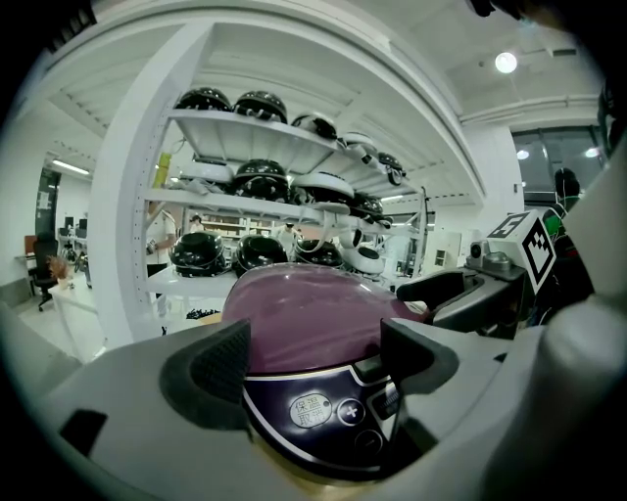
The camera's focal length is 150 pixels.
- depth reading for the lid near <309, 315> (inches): 4.4
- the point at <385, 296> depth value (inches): 6.0
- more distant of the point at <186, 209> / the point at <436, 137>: point at <436, 137>
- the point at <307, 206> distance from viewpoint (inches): 29.9
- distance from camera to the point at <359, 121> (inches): 61.4
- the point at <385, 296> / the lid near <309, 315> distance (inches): 3.7
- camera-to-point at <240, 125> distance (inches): 22.5
